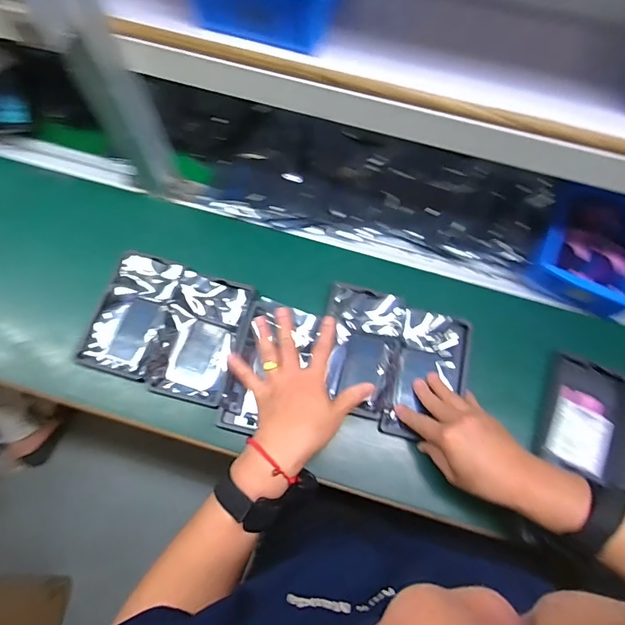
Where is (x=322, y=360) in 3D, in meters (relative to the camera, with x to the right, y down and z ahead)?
(0.010, 0.052, 0.448)

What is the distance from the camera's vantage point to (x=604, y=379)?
509 mm

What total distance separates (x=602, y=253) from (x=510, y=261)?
0.389 ft

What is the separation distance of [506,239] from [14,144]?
71.4cm

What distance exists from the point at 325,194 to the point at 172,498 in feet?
3.284

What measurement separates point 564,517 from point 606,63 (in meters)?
0.429

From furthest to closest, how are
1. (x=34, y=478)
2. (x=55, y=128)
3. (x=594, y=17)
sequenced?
(x=34, y=478) → (x=55, y=128) → (x=594, y=17)

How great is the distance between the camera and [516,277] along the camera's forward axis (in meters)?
0.560

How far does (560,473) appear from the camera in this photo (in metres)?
0.385

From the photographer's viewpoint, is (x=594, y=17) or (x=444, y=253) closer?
(x=594, y=17)

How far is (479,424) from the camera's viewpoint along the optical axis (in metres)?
0.414

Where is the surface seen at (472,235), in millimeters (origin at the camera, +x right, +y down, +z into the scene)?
(215, -103, 555)

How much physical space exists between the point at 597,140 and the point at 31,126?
2.344 feet

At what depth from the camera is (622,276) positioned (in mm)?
550

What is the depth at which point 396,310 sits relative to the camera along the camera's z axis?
52.0 cm

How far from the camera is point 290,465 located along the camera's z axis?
0.385 meters

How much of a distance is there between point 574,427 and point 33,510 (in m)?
1.328

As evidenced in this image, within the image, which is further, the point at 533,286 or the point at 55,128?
the point at 55,128

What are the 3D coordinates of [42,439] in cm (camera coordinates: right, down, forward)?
(-70.4, 33.1, 108.2)

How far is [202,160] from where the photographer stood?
0.621m

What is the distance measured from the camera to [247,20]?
1.224 feet

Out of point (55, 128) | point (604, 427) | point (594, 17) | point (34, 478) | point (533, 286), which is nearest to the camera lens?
point (594, 17)

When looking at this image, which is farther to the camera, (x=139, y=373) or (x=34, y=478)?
(x=34, y=478)
